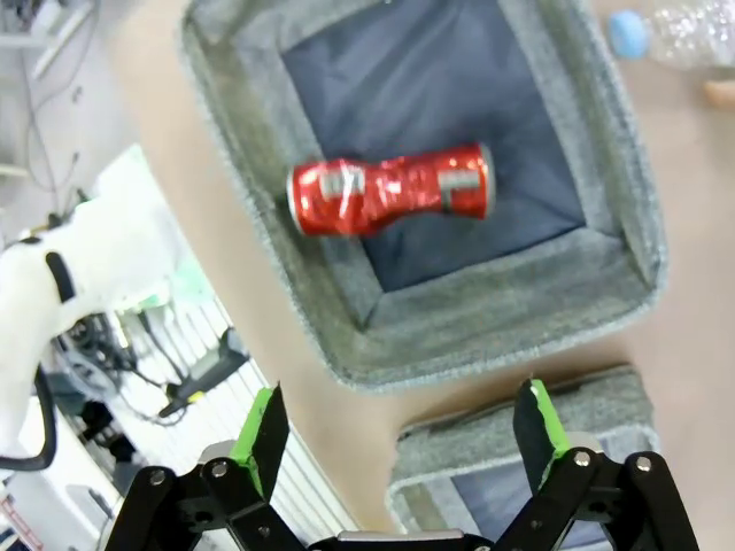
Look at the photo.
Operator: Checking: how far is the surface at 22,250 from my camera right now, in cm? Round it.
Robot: about 33 centimeters
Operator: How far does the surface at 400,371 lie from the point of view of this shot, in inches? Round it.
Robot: about 11 inches
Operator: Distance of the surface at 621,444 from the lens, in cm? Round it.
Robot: about 32 centimeters
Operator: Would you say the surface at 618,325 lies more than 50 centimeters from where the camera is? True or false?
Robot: false
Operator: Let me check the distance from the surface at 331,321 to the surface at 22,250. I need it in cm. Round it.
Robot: about 34 centimeters
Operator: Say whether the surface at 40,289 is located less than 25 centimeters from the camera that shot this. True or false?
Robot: false
